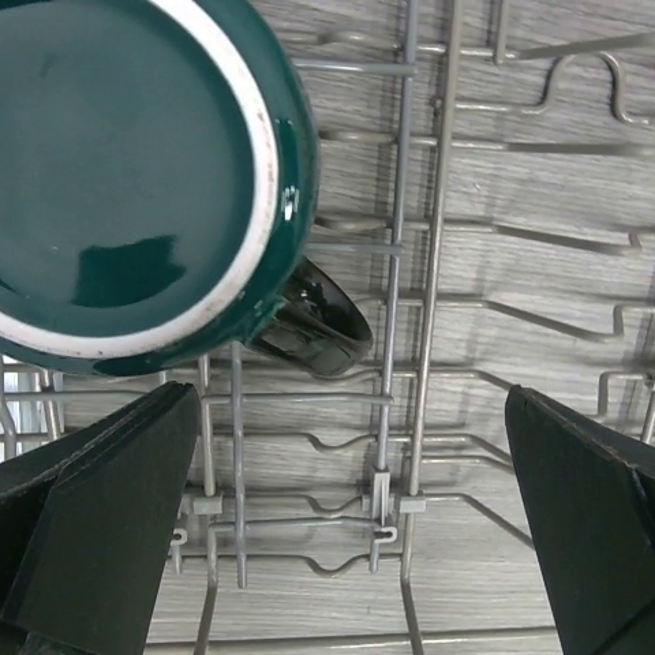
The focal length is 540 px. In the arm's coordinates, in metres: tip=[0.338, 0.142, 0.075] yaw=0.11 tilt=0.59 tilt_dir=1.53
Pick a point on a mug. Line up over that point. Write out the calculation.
Mug: pixel (123, 157)
Where the gripper would land: (336, 333)
Offset right in the image ≈ -0.042 m
Offset up in the image ≈ 0.062 m
Image right, in the arm's axes = (cos(yaw), sin(yaw)) = (cos(0.11), sin(0.11)) = (0.994, 0.110)
Image up, in the arm's axes = (-sin(yaw), cos(yaw)) = (-0.110, 0.994)
Move = offset right * image right + offset up * image up = -0.042 * (0.994, 0.110) + 0.062 * (-0.110, 0.994) = (-0.049, 0.057) m
Goal = tip + move = (0.338, 0.142) + (-0.049, 0.057) = (0.289, 0.199) m
Length of the move = sqrt((-0.049)^2 + 0.057^2) = 0.075 m
Already lined up (within 0.02 m)? 0.075 >= 0.02, so no
